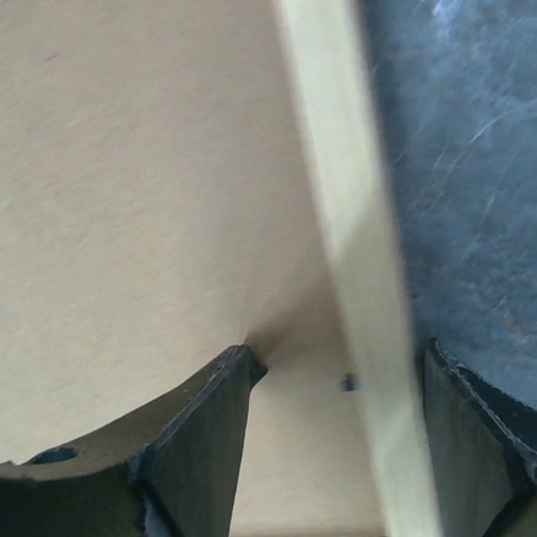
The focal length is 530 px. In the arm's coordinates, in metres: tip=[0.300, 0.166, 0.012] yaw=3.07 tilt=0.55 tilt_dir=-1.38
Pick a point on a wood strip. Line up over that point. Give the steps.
Wood strip: pixel (334, 109)
Where the gripper would land: (337, 348)
Gap right in the picture ~ -0.001 m
Gap up in the picture ~ 0.065 m
Picture right, in the arm's axes = (cos(yaw), sin(yaw)) = (cos(3.07), sin(3.07)) = (-0.997, 0.072)
Picture up, in the arm's axes = (-sin(yaw), cos(yaw)) = (-0.072, -0.997)
Move = gap right * picture right + gap up * picture up = -0.001 * (-0.997, 0.072) + 0.065 * (-0.072, -0.997) = (-0.004, -0.065) m
Goal = tip + move = (0.300, 0.166) + (-0.004, -0.065) = (0.296, 0.101) m
Distance to move = sqrt((-0.004)**2 + (-0.065)**2) = 0.065 m
Lined up before moving (within 0.02 m)? 0.065 >= 0.02, so no
